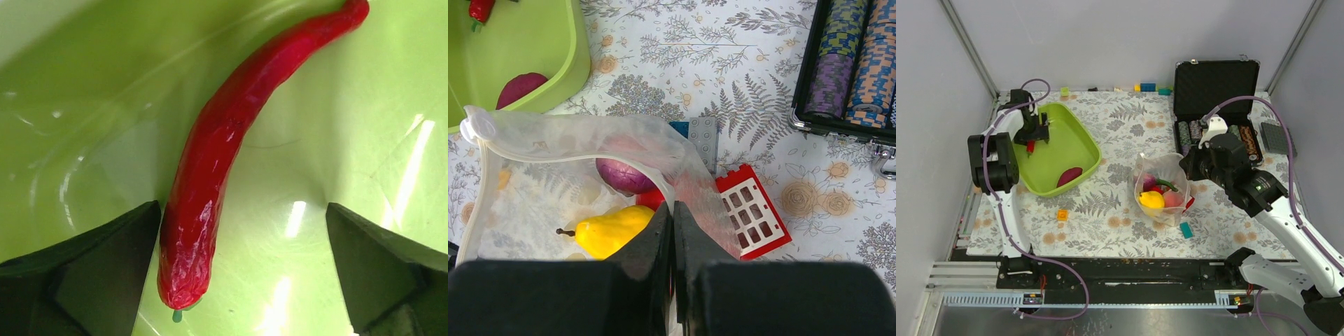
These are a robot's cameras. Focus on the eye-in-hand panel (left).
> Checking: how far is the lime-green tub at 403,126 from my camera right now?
Approximately 13.2 centimeters.
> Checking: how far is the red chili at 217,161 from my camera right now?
Approximately 12.2 centimeters.
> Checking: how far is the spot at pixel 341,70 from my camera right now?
Approximately 12.4 centimeters.
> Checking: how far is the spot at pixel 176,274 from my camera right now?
Approximately 13.7 centimeters.
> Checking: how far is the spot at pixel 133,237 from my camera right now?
Approximately 11.3 centimeters.
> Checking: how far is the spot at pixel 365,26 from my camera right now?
Approximately 11.7 centimeters.
